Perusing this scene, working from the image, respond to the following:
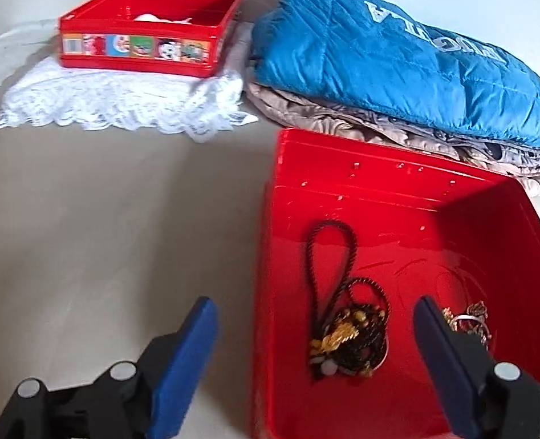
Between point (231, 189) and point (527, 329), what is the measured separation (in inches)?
11.89

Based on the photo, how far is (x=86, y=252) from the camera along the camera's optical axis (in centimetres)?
24.7

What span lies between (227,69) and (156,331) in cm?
29.7

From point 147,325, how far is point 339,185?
0.669 feet

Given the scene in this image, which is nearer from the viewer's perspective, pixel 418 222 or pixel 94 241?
pixel 94 241

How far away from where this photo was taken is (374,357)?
0.721 ft

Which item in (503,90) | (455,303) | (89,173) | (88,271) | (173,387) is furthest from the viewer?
(503,90)

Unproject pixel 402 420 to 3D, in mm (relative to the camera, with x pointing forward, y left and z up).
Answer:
(198, -85, -137)

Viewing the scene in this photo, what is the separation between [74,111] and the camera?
0.334 metres

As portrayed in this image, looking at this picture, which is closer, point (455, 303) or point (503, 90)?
point (455, 303)

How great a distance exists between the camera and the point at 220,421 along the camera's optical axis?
187mm

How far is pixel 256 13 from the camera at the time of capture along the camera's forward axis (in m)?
0.543

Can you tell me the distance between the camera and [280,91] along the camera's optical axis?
14.96 inches

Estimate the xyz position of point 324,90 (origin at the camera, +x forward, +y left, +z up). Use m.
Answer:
(0.352, -0.055, 0.137)

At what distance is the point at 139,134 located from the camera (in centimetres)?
34.2

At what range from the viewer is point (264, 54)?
1.121 feet

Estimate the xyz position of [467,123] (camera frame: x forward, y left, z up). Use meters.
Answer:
(0.350, -0.227, 0.113)

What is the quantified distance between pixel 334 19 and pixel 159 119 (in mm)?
229

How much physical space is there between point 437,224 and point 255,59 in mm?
266

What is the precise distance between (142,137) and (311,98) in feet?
0.615

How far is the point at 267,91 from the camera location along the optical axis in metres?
0.386

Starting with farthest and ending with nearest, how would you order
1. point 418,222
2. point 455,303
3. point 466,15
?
point 466,15 > point 418,222 > point 455,303

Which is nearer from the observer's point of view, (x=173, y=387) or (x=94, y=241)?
(x=173, y=387)
